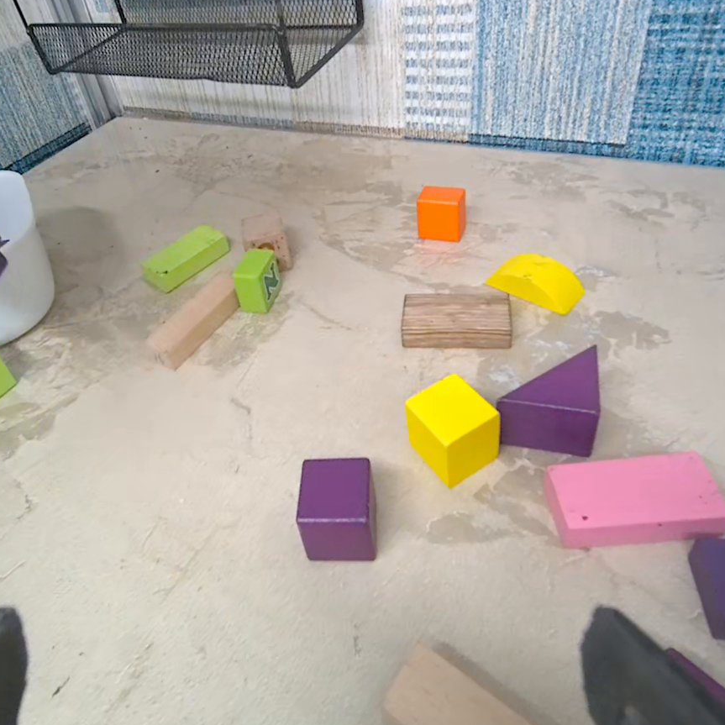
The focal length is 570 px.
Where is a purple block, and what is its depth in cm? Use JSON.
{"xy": [334, 488], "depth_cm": 23.6}
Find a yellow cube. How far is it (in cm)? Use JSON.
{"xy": [452, 418], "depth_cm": 25.1}
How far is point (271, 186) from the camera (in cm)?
50.9
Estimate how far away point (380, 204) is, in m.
0.452
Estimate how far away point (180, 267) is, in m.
0.413
